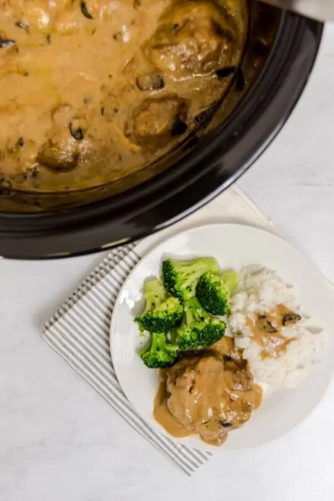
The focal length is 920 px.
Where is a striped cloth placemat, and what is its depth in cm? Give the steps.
Position in the image: (98, 309)
Opposite edges: (95, 389), (233, 186)
Size in the image = sqrt((233 - 95)**2 + (389 - 186)**2) = 245 px
Actual size ~ 28.8 cm
Distance = focal length * actual size / size in the image = 920 * 28.8 / 245 = 108.1 cm
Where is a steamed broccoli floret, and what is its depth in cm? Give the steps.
Position in the image: (185, 275)
Opposite edges: (164, 285), (216, 261)
Size in the image = sqrt((216 - 164)**2 + (285 - 261)**2) = 57 px
Actual size ~ 6.7 cm
Distance = focal length * actual size / size in the image = 920 * 6.7 / 57 = 108.1 cm
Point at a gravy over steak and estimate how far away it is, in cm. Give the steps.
Position in the image: (207, 394)
Opposite edges: (159, 422), (248, 369)
Size in the image = sqrt((248 - 159)**2 + (422 - 369)**2) = 104 px
Actual size ~ 11.9 cm
Distance = focal length * actual size / size in the image = 920 * 11.9 / 104 = 105.3 cm
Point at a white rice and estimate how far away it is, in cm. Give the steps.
Position in the image: (263, 301)
Opposite edges: (246, 266), (296, 386)
Size in the image = sqrt((296 - 246)**2 + (386 - 266)**2) = 130 px
Actual size ~ 15.1 cm
Distance = focal length * actual size / size in the image = 920 * 15.1 / 130 = 106.9 cm
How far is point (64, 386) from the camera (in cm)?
111.1
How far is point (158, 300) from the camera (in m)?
1.072
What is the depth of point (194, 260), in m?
1.078
